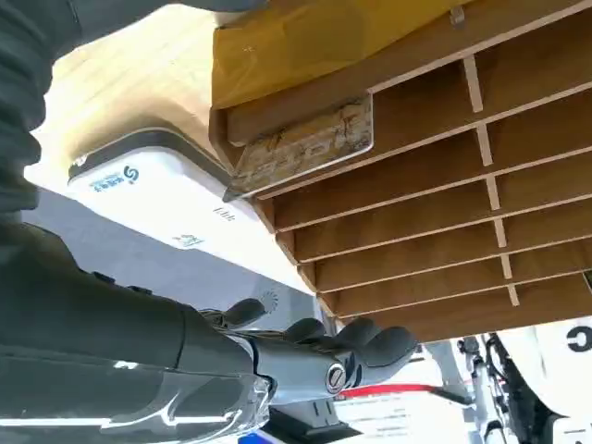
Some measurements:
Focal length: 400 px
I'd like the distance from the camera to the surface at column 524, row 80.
0.140 metres.
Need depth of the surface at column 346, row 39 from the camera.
0.148 metres.
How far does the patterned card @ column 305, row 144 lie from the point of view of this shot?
0.138 metres.
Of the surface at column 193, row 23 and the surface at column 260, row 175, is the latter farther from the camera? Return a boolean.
False
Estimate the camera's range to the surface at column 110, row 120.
0.240 metres.
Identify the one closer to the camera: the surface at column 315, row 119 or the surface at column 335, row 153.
The surface at column 335, row 153.
